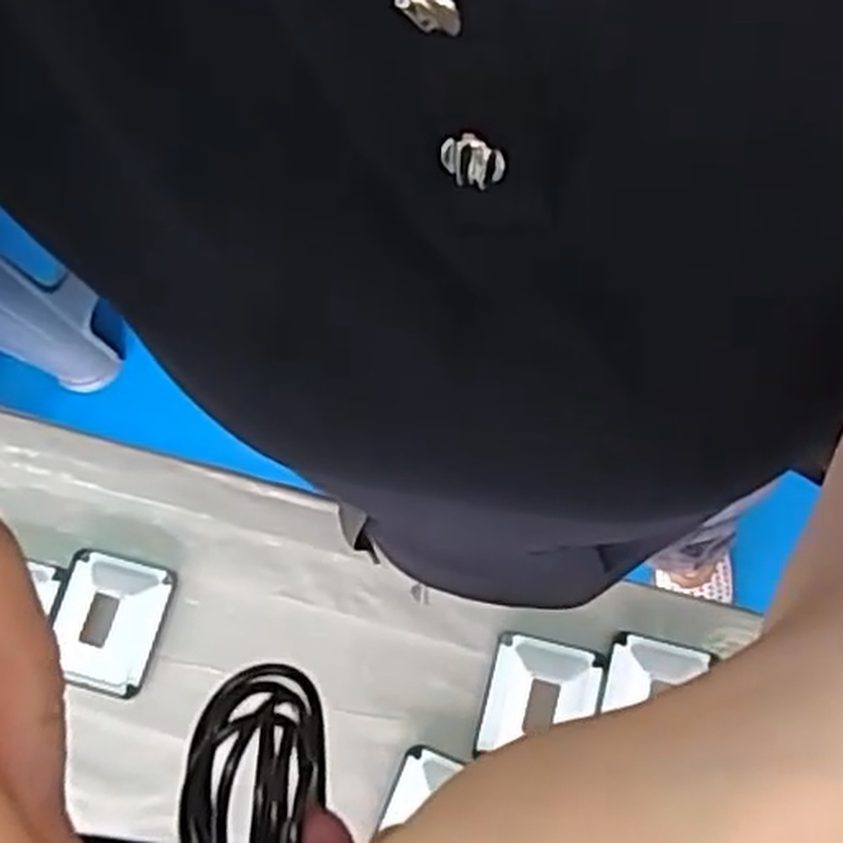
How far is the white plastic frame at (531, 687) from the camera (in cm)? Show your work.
Edge pixels: (484, 694), (600, 694)
Real size ≈ 6.9 cm
Apparent size = 600 - 484 = 116 px
Focal length ≈ 980 px
Depth = focal length * real size / apparent size = 980 * 6.9 / 116 = 58.3 cm
